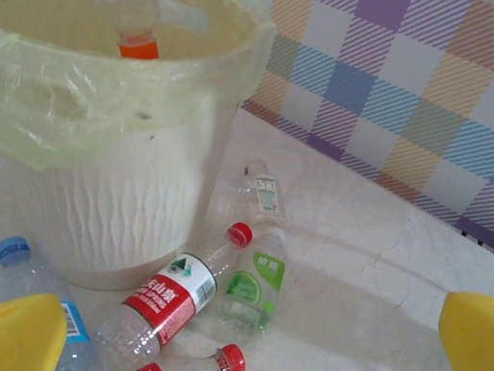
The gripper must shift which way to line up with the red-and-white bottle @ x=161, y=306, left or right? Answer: Left.
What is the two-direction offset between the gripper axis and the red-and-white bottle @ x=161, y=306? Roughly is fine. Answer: Left 3 in, then down 8 in.
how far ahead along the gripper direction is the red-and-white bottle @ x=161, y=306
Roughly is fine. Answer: 8 in.
